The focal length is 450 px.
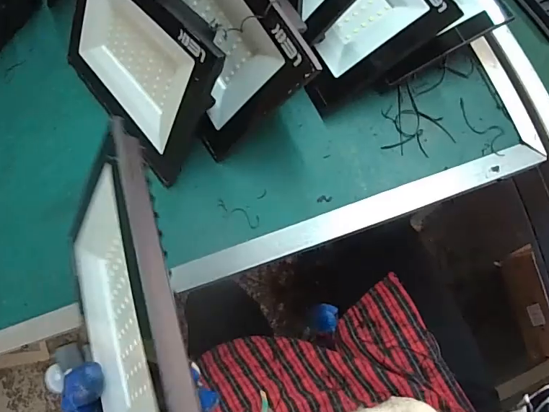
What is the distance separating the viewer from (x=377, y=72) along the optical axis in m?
0.328

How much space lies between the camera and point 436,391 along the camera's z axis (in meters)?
0.389

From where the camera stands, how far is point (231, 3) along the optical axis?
0.285 meters

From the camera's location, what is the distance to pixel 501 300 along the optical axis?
992 mm

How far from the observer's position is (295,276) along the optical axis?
1100 mm

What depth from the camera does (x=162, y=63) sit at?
1.028ft

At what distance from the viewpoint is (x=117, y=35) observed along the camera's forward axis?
0.347 metres

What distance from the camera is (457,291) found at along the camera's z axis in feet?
3.427

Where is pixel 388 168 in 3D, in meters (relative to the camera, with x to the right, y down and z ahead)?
(0.089, -0.030, 0.339)

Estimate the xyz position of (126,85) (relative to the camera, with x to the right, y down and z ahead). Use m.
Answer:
(-0.121, -0.104, 0.352)

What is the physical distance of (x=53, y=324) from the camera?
1.101ft

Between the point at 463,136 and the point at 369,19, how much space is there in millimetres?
119

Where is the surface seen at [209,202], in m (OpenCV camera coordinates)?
(-0.051, -0.003, 0.350)
